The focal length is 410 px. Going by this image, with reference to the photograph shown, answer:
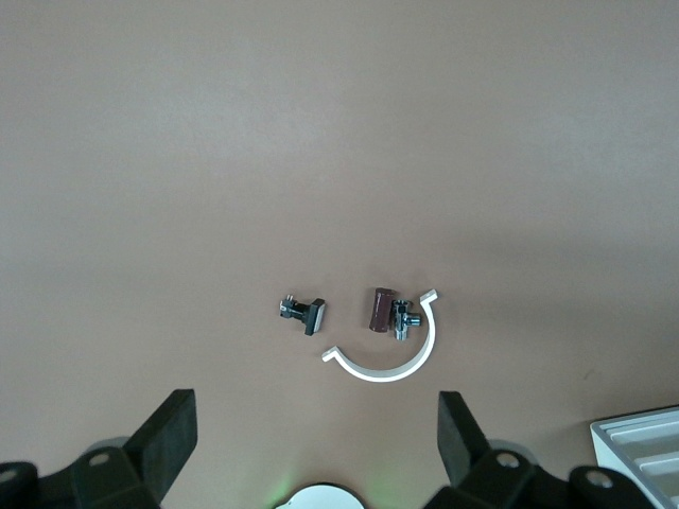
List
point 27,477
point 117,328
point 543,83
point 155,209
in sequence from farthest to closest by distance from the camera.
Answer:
point 117,328 > point 155,209 > point 543,83 > point 27,477

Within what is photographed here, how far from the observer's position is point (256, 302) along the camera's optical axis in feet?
2.09

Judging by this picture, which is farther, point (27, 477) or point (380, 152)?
point (380, 152)

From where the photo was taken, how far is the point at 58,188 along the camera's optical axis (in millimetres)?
623

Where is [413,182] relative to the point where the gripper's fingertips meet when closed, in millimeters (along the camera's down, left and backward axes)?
(-170, -110, -418)

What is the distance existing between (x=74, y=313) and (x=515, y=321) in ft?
2.29

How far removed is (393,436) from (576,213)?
441mm

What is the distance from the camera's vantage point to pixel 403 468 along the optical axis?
0.68 m

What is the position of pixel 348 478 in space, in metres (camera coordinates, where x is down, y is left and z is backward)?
(0.372, -0.010, -0.691)

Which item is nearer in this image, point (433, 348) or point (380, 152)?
point (380, 152)

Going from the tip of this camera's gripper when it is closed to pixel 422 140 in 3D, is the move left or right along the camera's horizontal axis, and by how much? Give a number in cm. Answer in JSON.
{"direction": "right", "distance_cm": 12.1}

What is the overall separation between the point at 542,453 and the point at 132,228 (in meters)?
0.74

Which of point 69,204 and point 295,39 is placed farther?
point 69,204

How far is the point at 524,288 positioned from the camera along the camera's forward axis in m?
0.60

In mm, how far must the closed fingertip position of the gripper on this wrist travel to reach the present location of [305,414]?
545

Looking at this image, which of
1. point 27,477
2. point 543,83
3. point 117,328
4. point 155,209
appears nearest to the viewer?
point 27,477

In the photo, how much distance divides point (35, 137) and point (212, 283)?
0.34 m

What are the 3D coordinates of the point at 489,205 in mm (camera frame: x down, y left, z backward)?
(-76, -208, -580)

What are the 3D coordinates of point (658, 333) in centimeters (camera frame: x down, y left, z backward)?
(11.0, -46.4, -60.0)

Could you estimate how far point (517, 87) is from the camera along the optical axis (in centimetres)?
54.5

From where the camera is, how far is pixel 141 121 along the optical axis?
1.944 ft

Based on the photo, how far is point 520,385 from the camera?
24.92 inches

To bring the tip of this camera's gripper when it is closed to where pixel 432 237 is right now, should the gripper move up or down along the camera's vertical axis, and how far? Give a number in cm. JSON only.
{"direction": "up", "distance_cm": 9.4}

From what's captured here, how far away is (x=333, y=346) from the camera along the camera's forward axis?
64.3 centimetres

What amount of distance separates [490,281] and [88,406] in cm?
69.7

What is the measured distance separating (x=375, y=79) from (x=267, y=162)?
0.19 m

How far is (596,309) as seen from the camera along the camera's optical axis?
59.9cm
